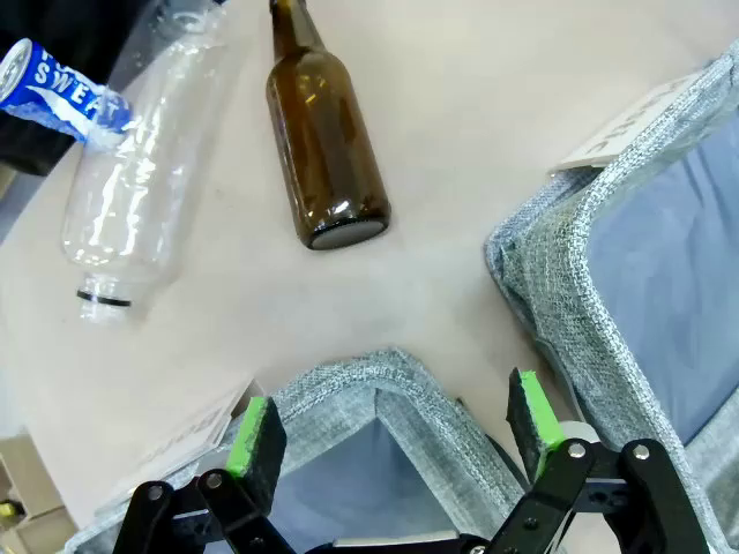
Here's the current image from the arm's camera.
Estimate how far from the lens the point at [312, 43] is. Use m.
0.241 m
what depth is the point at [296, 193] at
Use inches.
8.9 in
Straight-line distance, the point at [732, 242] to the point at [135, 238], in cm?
40.0 cm
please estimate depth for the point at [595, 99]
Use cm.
24.4 cm
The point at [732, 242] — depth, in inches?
8.4 in
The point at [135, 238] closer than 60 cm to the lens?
Yes
